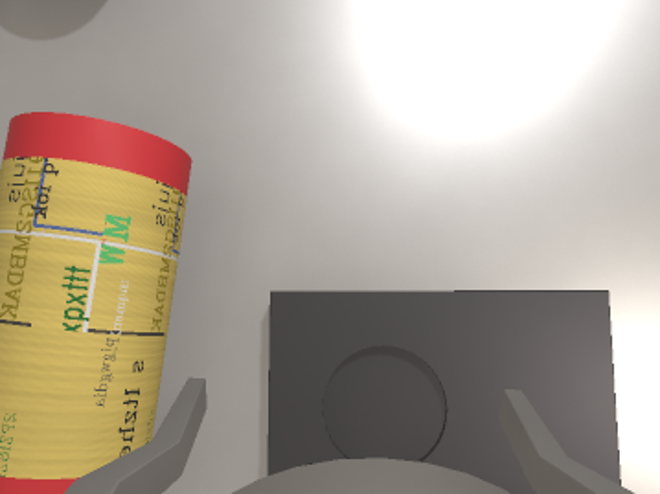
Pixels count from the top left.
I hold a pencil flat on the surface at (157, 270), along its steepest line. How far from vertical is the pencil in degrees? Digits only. 16
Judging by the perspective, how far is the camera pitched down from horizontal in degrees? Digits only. 81
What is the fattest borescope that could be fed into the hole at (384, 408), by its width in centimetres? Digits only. 4.7
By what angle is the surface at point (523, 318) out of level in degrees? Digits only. 0
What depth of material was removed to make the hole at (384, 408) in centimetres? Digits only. 0.4
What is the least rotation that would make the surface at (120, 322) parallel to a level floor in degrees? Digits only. 51
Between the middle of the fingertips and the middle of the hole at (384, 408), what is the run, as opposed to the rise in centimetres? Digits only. 1.4
